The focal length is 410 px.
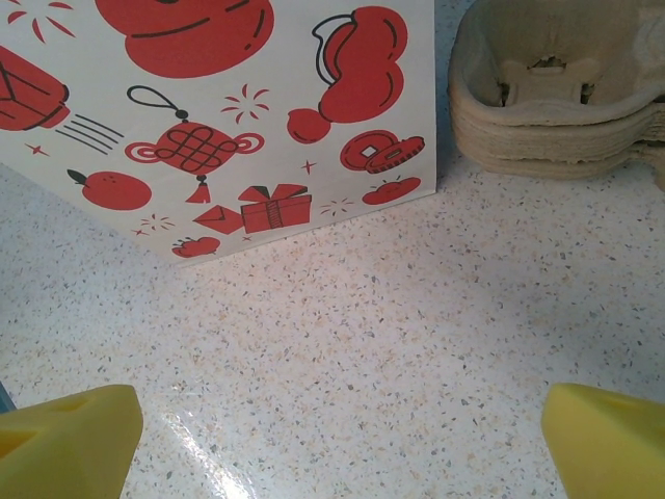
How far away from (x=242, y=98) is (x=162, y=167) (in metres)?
0.061

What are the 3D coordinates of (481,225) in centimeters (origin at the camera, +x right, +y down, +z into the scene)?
(10.2, -2.0, 28.1)

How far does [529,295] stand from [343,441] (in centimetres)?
14.9

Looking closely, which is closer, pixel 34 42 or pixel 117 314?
pixel 34 42

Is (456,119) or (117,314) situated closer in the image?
(456,119)

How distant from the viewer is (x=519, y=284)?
26.2 cm

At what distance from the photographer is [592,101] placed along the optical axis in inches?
9.06

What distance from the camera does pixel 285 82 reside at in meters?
0.180

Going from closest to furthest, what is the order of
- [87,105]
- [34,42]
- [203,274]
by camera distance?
1. [34,42]
2. [87,105]
3. [203,274]

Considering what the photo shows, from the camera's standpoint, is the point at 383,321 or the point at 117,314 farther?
the point at 117,314

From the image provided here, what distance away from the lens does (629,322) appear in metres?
0.240

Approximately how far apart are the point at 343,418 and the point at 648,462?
21.3cm

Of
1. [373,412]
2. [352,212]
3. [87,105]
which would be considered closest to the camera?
[87,105]

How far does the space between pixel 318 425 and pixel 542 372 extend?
0.142 meters

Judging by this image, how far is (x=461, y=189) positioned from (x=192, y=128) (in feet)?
0.622

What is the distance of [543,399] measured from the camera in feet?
0.776

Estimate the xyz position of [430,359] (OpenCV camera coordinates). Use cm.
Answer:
(6.2, 6.7, 25.9)

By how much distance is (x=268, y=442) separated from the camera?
0.264m

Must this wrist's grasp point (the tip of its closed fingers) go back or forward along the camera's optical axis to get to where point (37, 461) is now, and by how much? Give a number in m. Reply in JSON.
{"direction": "back", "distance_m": 0.030}

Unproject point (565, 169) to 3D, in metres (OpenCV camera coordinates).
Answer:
(0.130, -0.047, 0.226)

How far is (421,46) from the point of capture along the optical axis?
0.591ft

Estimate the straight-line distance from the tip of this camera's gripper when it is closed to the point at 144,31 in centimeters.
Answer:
14.2

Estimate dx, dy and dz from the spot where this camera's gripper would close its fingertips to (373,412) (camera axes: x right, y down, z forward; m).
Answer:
(0.024, 0.065, 0.163)

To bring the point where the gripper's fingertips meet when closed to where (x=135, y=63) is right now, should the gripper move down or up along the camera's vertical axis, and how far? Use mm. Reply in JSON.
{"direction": "up", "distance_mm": 107}

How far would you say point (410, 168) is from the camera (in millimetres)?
265

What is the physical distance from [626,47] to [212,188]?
23.7 centimetres

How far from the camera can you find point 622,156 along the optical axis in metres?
0.221
